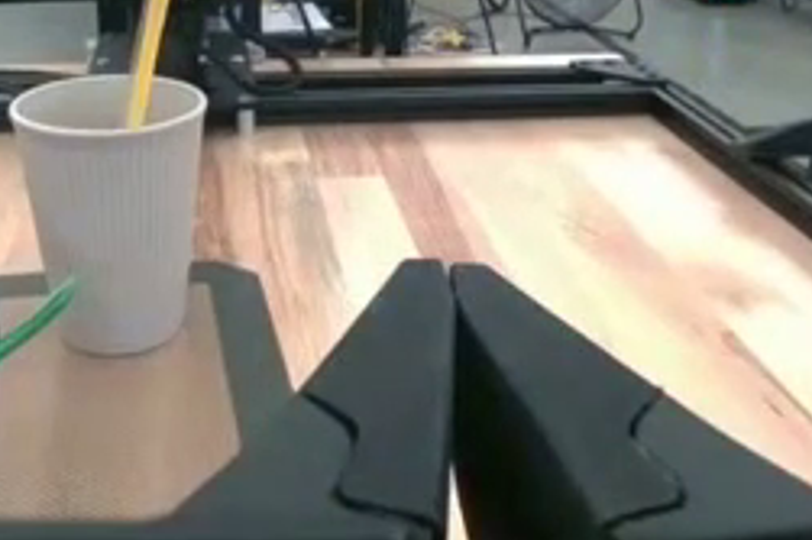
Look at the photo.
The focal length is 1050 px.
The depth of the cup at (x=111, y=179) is 42 cm.
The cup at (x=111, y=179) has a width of 6 cm.
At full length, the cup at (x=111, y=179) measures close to 12 cm.
